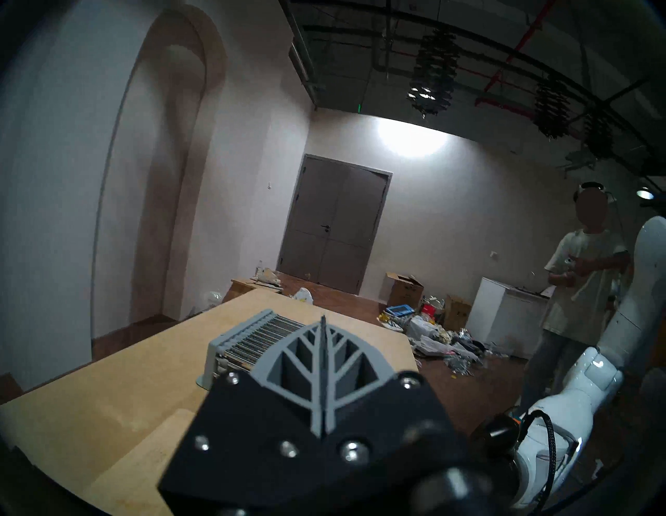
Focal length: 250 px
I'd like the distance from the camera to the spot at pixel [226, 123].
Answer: Roughly 195.3 centimeters.
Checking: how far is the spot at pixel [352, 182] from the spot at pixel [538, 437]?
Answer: That's roughly 439.8 centimeters.
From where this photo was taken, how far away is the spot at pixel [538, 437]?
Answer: The spot at pixel [538, 437] sits about 23.1 centimeters away.
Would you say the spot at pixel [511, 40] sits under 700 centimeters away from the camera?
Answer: Yes
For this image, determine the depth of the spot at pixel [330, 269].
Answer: Its depth is about 450.0 centimeters.
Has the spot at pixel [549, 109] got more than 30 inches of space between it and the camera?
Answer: Yes
